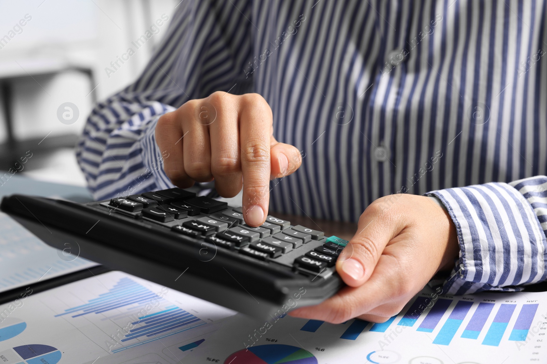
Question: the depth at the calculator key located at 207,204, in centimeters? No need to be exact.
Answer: Around 36 centimeters.

